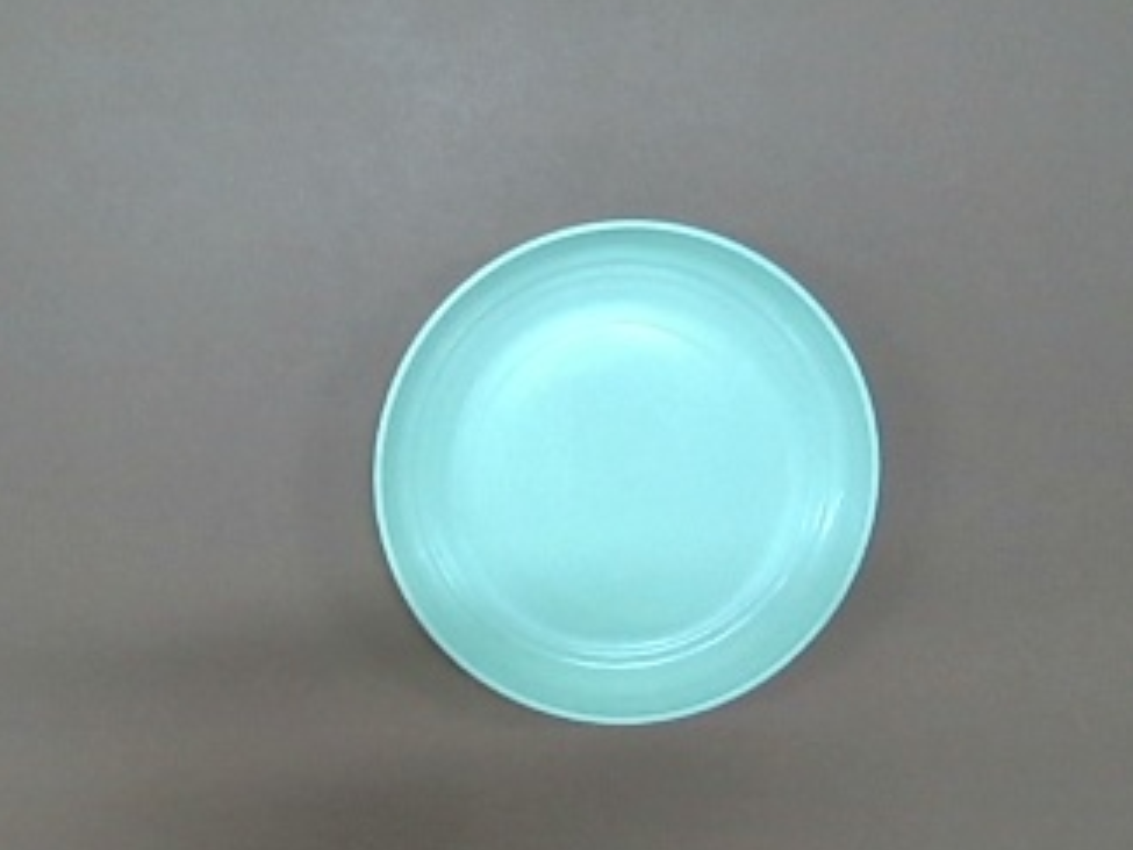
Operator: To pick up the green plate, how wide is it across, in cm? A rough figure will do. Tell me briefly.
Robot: Roughly 20 centimetres.
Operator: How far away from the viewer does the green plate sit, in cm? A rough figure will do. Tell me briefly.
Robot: Approximately 55 centimetres.
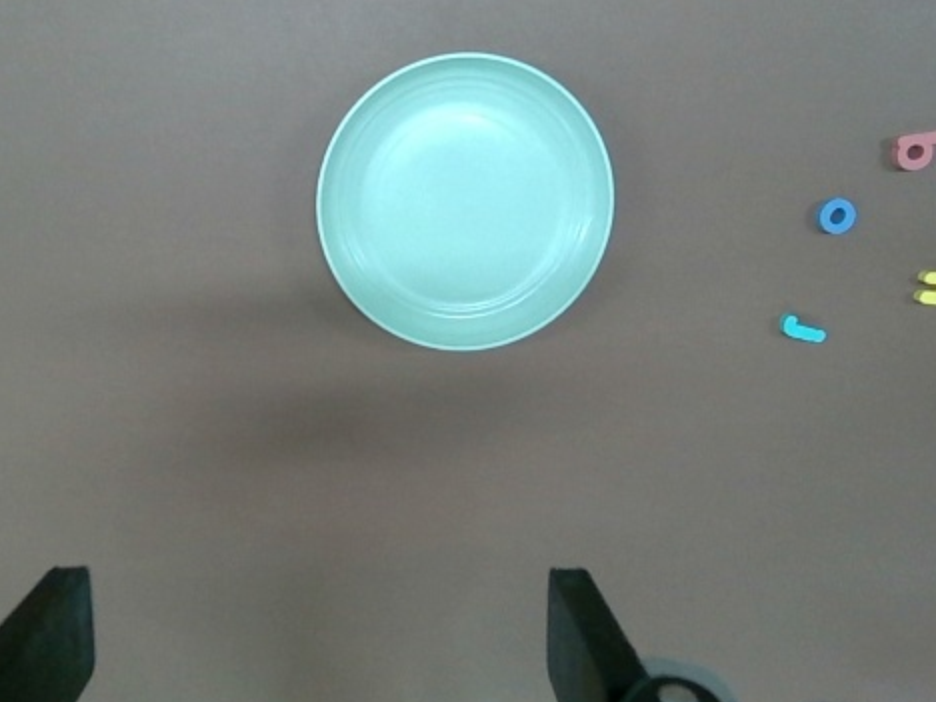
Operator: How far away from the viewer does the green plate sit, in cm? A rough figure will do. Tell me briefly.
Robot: Approximately 54 centimetres.
